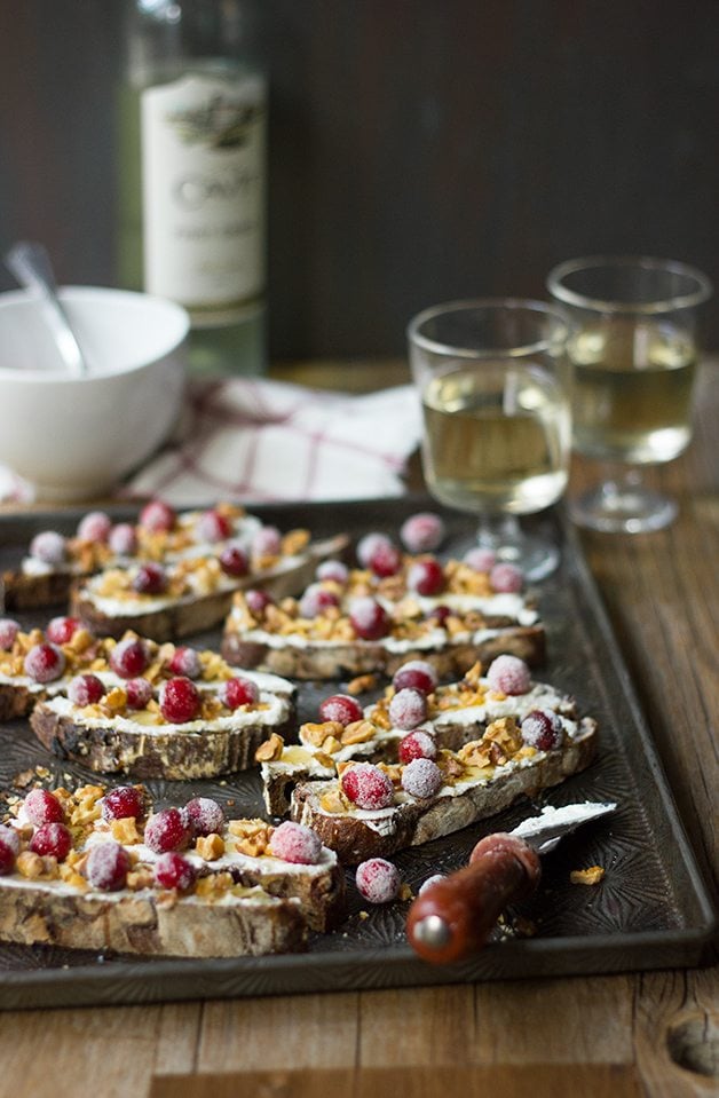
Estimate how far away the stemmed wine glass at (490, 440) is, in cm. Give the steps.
Edges: (515, 299), (526, 580)
Physical span across the line of sight: about 11.7 cm
Span in pixels = sqrt((526 - 515)^2 + (580 - 299)^2) = 281 px
Focal length: about 2720 px
Depth = focal length * physical span / span in pixels = 2720 * 11.7 / 281 = 113.3 cm
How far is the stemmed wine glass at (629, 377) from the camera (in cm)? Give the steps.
Edges: (629, 256), (629, 533)
Physical span across the line of sight: about 12.0 cm
Span in pixels = 533 - 256 = 277 px
Depth = focal length * physical span / span in pixels = 2720 * 12.0 / 277 = 117.8 cm
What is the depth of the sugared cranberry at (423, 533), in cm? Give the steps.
Edges: (399, 533), (446, 533)
Physical span across the line of sight: about 2.0 cm
Span in pixels = 446 - 399 = 47 px
Depth = focal length * physical span / span in pixels = 2720 * 2.0 / 47 = 115.7 cm
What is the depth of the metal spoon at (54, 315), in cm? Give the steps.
Edges: (18, 243), (84, 374)
Physical span across the line of sight: about 6.8 cm
Span in pixels = sqrt((84 - 18)^2 + (374 - 243)^2) = 147 px
Depth = focal length * physical span / span in pixels = 2720 * 6.8 / 147 = 125.8 cm
